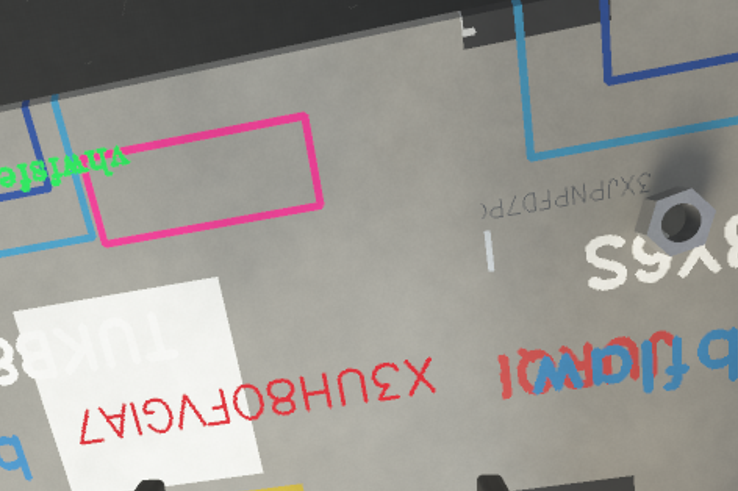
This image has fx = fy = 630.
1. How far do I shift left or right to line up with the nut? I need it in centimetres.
right: 10.1
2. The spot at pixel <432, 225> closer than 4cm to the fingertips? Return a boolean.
False
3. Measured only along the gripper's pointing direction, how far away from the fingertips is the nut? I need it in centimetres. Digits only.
2.7
